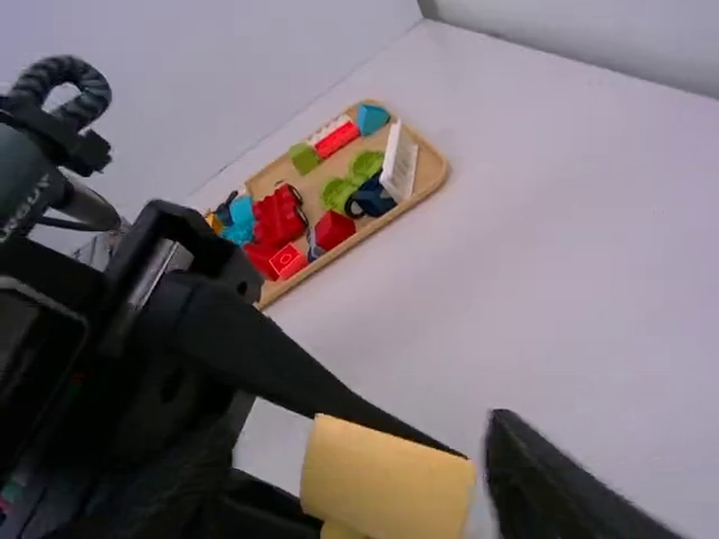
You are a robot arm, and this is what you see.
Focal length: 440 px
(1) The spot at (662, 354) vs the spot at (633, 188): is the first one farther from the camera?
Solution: no
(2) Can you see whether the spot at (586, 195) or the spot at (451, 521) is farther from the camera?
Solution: the spot at (586, 195)
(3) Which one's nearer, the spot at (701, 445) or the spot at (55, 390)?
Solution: the spot at (55, 390)
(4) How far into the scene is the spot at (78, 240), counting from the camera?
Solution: 29.7 in
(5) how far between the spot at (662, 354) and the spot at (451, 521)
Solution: 9.7 in
